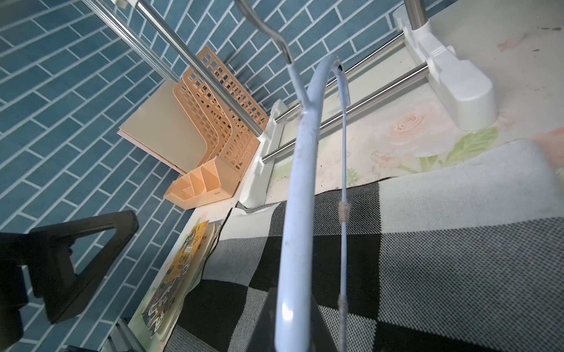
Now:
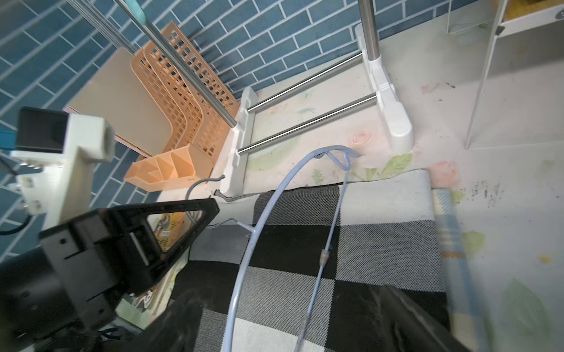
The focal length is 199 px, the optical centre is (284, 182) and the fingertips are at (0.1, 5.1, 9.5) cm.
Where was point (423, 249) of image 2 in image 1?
[559, 274]
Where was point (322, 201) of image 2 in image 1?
[355, 202]
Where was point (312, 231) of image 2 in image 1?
[339, 243]
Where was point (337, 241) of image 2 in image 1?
[377, 257]
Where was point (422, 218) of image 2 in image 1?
[545, 215]
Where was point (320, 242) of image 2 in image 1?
[351, 258]
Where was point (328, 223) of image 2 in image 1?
[363, 231]
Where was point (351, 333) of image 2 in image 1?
out of view
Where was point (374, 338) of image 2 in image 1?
out of view
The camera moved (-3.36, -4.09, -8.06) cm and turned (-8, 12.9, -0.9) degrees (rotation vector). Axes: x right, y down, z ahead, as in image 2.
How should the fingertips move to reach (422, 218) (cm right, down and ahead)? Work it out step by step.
Same point in image 1: (545, 215)
Lens distortion: small
Without the rotation = (545, 215) rotated by (8, -12.9, 0.9) degrees = (447, 186)
Disparity in y = 186 - 218 = -32 px
Pixels from centre = 186 - 182 = 4 px
Depth = (focal length · move down - pixels from centre · move ahead) / disparity = (199 · (-4.09) - 4 · (-8.06)) / (-32) = (-813.91 - (-32.24)) / (-32) = -781.67 / (-32) = 24.4 cm
Right of the camera ≈ 16.9 cm
Down from the camera ≈ 4.2 cm
From the fingertips = (right, down, depth) - fingertips = (16.9, 4.2, 24.4) - (0.1, 5.1, 9.5) = (16.8, -0.9, 14.9) cm
Would closing now pinch that exact spot? no
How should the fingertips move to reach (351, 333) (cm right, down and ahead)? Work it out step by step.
Same point in image 1: out of view, so can't triangulate
Depth ≈ 23.2 cm
Right of the camera ≈ 7.8 cm
Down from the camera ≈ 16.6 cm
From the fingertips = (right, down, depth) - fingertips = (7.8, 16.6, 23.2) - (0.1, 5.1, 9.5) = (7.7, 11.5, 13.7) cm
Would closing now pinch that exact spot? no
